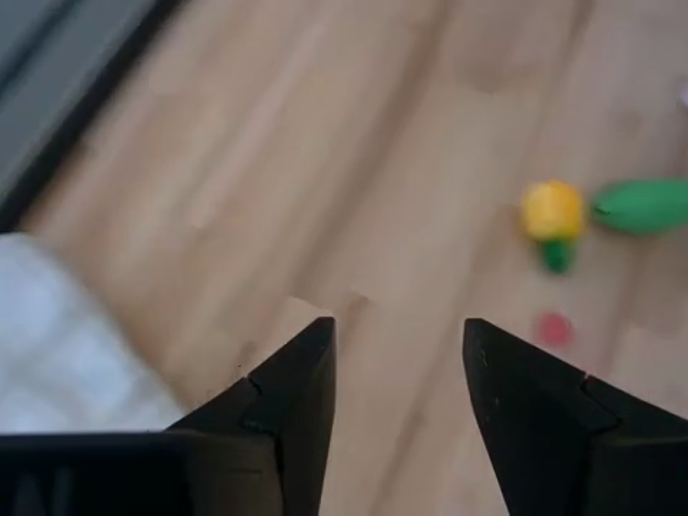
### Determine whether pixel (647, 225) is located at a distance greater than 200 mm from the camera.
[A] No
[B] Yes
[B] Yes

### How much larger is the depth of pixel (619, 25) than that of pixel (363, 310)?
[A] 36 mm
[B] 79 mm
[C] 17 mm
[B] 79 mm

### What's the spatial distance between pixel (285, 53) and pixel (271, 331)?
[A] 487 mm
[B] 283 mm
[B] 283 mm

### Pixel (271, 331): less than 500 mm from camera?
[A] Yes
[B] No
[A] Yes

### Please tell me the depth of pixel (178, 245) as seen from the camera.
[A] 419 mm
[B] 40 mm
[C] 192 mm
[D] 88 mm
[A] 419 mm

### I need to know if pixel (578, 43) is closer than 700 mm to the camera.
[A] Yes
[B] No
[A] Yes

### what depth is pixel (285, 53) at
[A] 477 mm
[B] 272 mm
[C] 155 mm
[A] 477 mm

